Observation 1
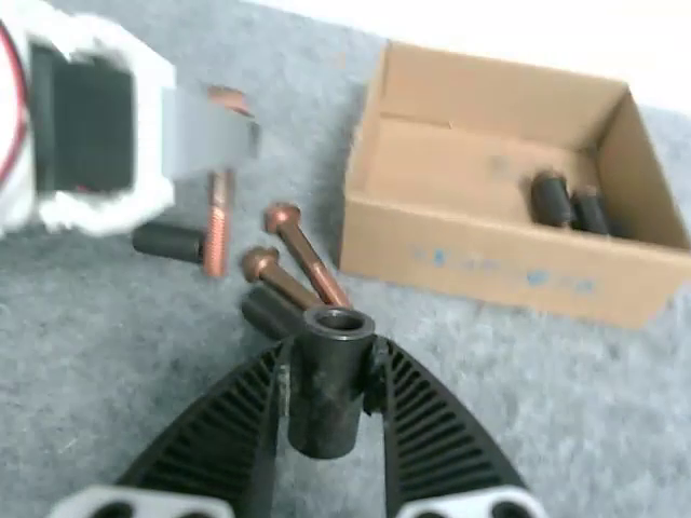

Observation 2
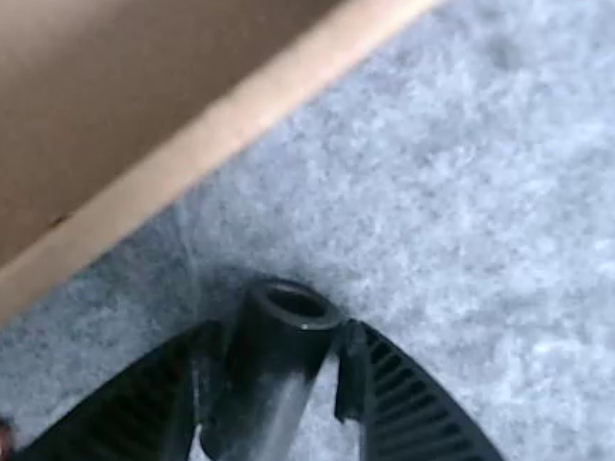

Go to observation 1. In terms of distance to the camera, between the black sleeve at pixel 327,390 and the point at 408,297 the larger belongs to the point at 408,297.
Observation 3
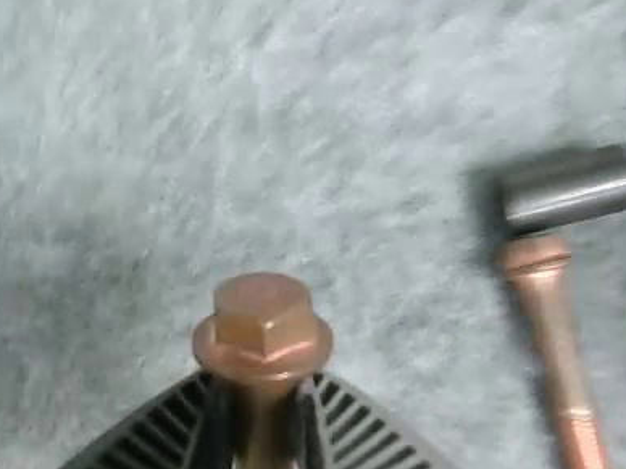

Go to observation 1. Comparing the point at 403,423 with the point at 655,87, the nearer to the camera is the point at 403,423.
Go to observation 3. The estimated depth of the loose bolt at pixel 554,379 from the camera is 186 millimeters.
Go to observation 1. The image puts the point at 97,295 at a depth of 219 millimeters.
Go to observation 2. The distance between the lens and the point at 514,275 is 120 millimeters.
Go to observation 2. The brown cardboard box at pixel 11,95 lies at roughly 113 millimeters from the camera.
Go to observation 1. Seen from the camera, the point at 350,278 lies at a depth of 237 millimeters.
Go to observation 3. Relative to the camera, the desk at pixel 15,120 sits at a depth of 220 millimeters.
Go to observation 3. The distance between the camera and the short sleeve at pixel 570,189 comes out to 188 millimeters.
